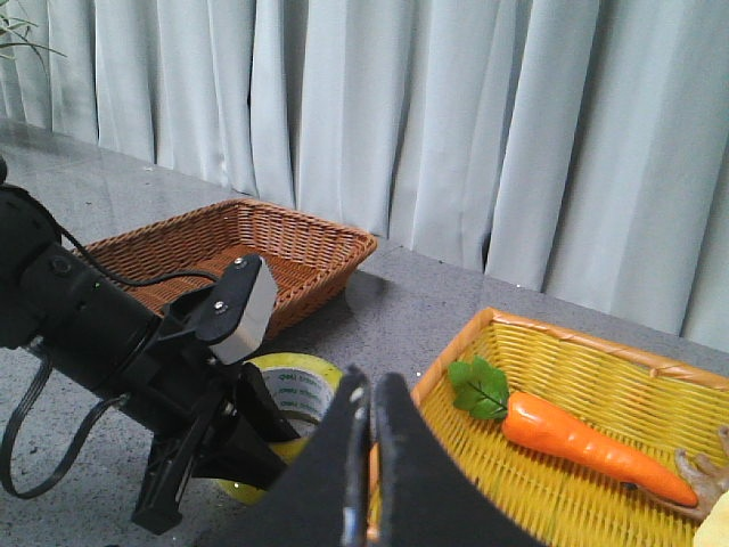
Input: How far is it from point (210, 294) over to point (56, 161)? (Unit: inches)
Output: approximately 36.3 inches
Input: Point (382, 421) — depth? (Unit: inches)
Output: approximately 3.6 inches
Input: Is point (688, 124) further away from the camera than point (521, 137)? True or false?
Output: false
